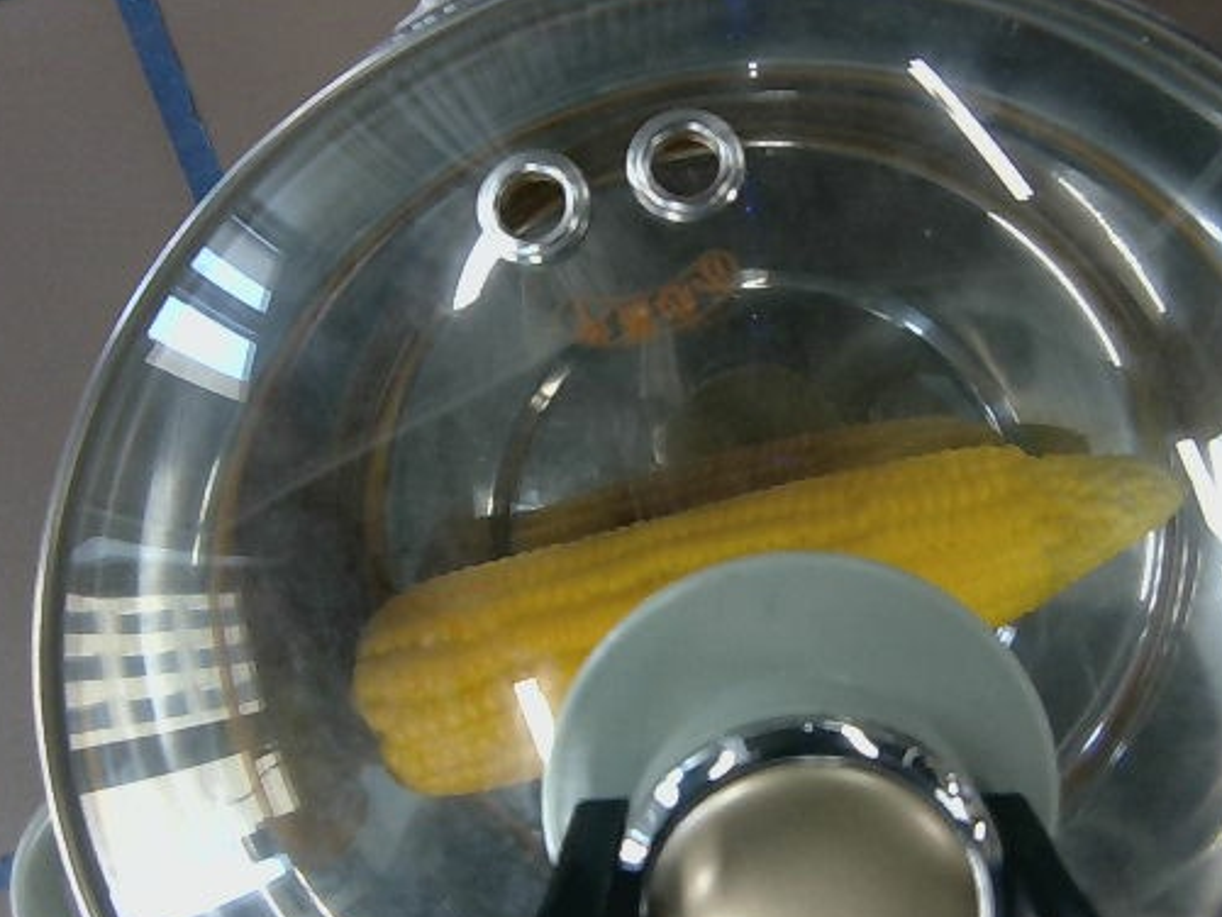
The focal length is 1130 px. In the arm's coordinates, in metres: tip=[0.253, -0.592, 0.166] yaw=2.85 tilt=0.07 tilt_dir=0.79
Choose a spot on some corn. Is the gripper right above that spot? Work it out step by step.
Corn: pixel (996, 525)
Going straight down, the gripper lands at: (798, 857)
Offset right in the image ≈ 0.043 m
Offset up in the image ≈ 0.030 m
Image right, in the arm's axes = (cos(yaw), sin(yaw)) = (cos(2.85), sin(2.85)) = (-0.958, 0.287)
Image up, in the arm's axes = (-sin(yaw), cos(yaw)) = (-0.287, -0.958)
Move = offset right × image right + offset up × image up = 0.043 × (-0.958, 0.287) + 0.030 × (-0.287, -0.958) = (-0.050, -0.016) m
New position = tip + move = (0.253, -0.592) + (-0.050, -0.016) = (0.203, -0.608) m
Length of the move = √((-0.050)² + (-0.016)²) = 0.052 m
Lined up (within 0.02 m)? 0.052 ≥ 0.02, so no
